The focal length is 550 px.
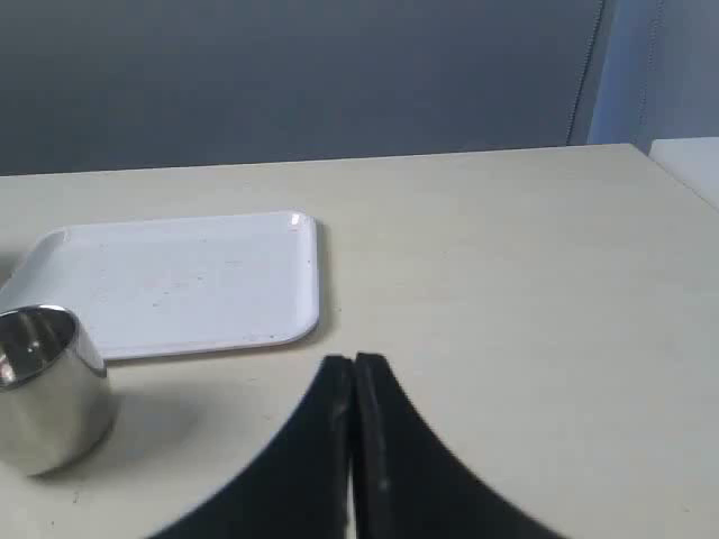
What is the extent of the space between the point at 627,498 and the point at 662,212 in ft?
1.09

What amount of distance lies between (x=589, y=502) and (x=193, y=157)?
2.584 feet

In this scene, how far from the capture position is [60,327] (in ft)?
1.05

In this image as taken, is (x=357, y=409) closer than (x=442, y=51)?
Yes

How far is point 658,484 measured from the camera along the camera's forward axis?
0.973 ft

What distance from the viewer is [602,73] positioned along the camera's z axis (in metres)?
0.94

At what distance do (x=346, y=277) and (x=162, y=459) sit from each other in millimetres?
201

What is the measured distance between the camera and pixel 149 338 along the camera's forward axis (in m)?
0.41

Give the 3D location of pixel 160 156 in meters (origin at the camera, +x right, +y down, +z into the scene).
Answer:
(-0.323, -0.148, 0.906)

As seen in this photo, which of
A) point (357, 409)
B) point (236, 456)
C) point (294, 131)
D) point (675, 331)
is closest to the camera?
point (357, 409)

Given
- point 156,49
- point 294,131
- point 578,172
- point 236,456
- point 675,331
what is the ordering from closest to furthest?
1. point 236,456
2. point 675,331
3. point 578,172
4. point 156,49
5. point 294,131

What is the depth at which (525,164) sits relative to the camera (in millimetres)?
645

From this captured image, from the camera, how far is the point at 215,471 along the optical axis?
31.2 cm

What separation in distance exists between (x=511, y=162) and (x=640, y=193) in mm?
143

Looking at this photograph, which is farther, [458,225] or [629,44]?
[629,44]

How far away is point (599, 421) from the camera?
1.090 feet

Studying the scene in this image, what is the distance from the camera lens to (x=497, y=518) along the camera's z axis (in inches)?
2.48

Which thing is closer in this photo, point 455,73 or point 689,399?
point 689,399

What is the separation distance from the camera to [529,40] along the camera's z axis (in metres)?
0.90

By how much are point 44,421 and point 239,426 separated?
10.4 cm

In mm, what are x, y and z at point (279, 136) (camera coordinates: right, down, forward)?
(-131, -183, 914)

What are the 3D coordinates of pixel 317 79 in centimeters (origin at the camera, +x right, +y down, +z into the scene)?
(-6.5, -26.6, 87.7)

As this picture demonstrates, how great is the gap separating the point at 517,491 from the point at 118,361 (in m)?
0.27
